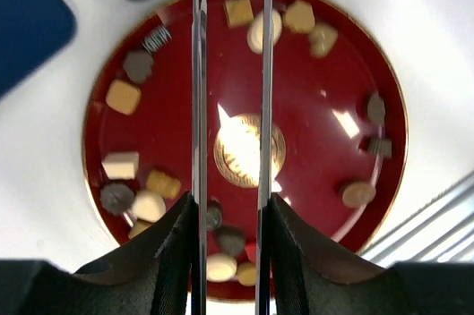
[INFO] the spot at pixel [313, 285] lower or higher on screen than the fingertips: Lower.
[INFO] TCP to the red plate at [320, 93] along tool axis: 18cm.
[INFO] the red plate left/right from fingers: Right by 8cm.
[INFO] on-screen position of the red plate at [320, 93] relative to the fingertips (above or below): Above.
